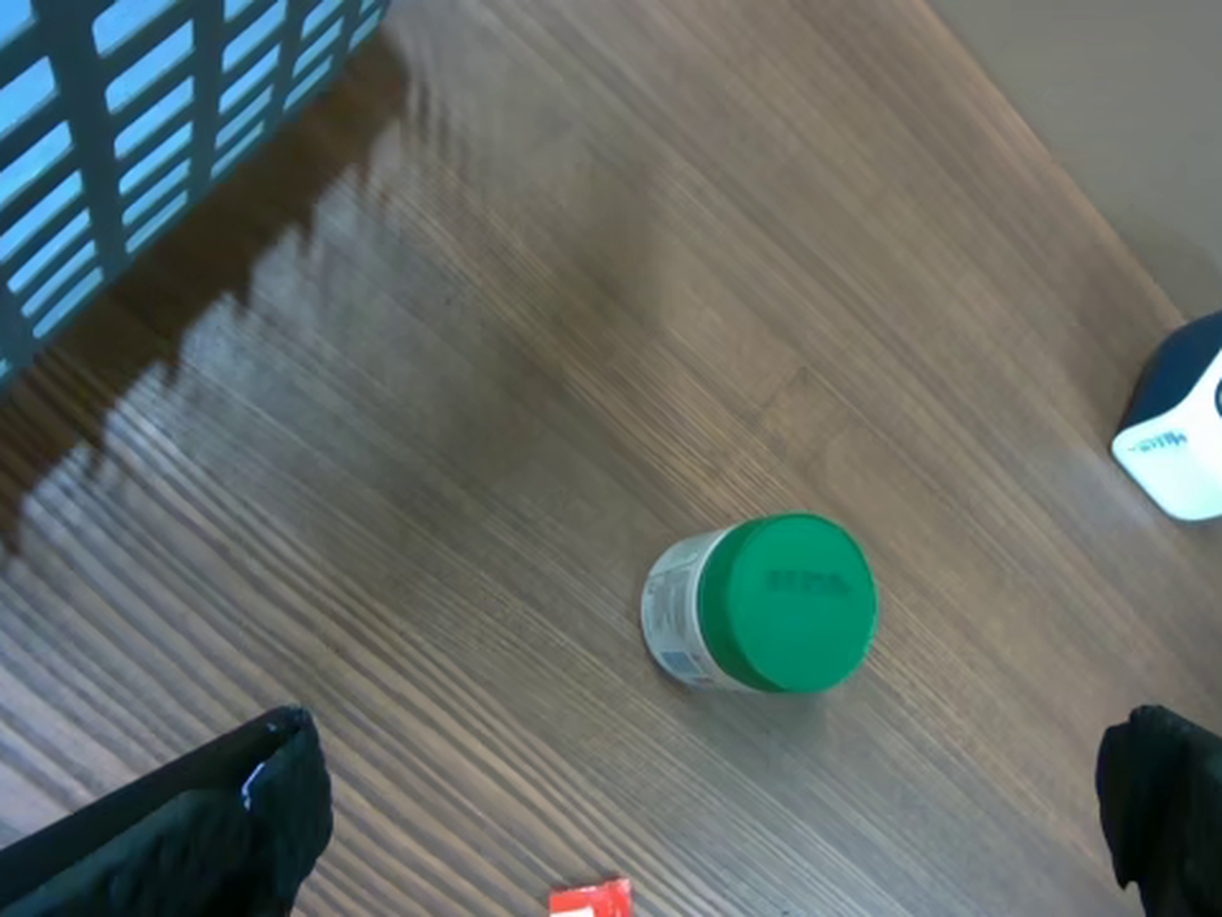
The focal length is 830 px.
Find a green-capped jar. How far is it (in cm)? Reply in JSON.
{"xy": [757, 597], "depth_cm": 29.4}
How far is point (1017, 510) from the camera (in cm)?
48.5
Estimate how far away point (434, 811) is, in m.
0.305
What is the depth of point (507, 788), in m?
0.320
